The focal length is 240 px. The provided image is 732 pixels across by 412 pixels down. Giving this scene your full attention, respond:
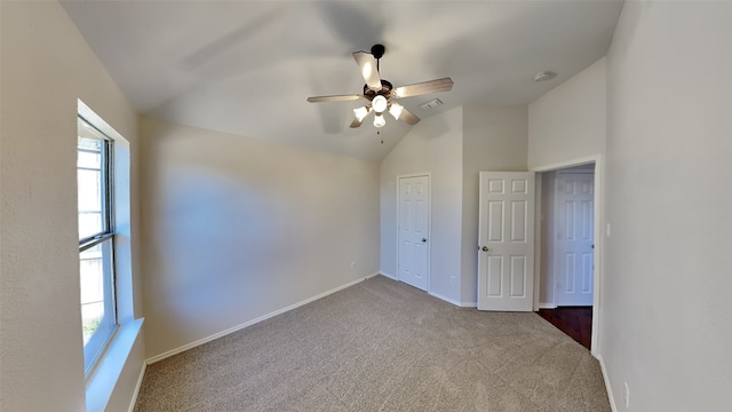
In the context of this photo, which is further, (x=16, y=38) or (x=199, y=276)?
(x=199, y=276)

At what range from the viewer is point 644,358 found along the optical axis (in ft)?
4.24

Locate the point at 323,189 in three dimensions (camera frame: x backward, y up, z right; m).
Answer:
(-3.76, 0.26, -0.68)

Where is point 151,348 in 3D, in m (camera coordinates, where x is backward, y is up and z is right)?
(-2.24, -1.36, -2.04)

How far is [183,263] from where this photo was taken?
242 centimetres

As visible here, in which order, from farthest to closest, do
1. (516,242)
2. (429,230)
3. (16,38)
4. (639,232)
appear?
(429,230) → (516,242) → (639,232) → (16,38)

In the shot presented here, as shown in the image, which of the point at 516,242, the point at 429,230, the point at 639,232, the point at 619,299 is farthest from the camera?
the point at 429,230

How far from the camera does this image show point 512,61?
87.0 inches

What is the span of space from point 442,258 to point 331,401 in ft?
7.93

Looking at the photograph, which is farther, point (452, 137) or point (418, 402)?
point (452, 137)

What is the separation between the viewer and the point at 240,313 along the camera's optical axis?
285 cm

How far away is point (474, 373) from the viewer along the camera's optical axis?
209cm

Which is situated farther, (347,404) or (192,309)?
(192,309)

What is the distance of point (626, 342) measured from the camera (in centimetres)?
158

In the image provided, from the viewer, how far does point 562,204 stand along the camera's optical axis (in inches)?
130

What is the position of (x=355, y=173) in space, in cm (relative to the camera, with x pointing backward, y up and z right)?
(-423, 59, -20)

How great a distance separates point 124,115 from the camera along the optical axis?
1.84 meters

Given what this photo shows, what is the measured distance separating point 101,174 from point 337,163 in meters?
2.68

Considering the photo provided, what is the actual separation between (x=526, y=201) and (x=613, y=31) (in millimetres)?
1856

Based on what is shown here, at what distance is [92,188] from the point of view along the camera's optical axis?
1727mm

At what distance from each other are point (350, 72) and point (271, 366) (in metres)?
2.88

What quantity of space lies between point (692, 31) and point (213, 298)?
12.6ft

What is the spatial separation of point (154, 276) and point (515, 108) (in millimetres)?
4660
